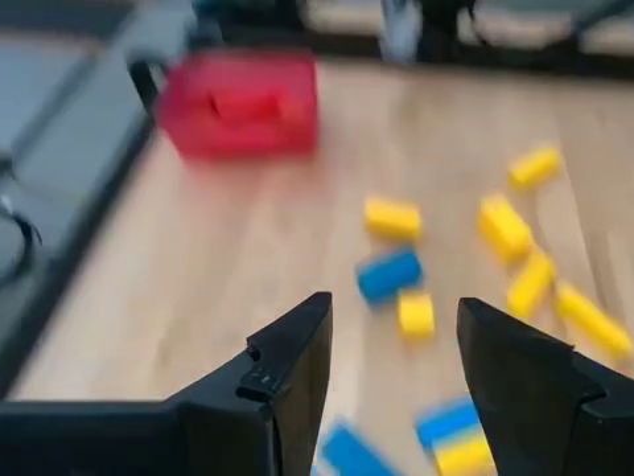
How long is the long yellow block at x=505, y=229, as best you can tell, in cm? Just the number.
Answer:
7.0
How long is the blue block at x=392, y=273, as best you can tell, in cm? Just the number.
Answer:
6.6
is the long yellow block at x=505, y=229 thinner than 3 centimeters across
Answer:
no
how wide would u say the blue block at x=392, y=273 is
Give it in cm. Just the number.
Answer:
3.7
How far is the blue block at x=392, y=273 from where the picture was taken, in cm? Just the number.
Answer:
41.8
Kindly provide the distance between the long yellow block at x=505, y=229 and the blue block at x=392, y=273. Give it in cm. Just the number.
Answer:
13.2
